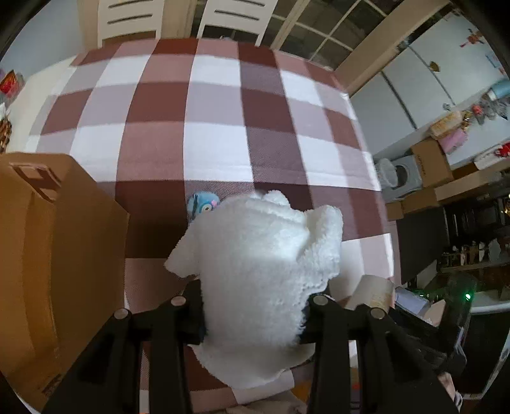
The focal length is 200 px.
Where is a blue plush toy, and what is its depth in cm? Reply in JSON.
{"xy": [202, 204], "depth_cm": 24.3}
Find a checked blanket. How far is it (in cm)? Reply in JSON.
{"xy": [217, 153], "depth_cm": 29.2}
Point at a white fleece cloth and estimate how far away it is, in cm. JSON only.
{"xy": [265, 264], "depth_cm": 8.4}
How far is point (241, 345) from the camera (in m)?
0.070
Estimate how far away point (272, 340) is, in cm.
6.9
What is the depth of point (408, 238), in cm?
153.6
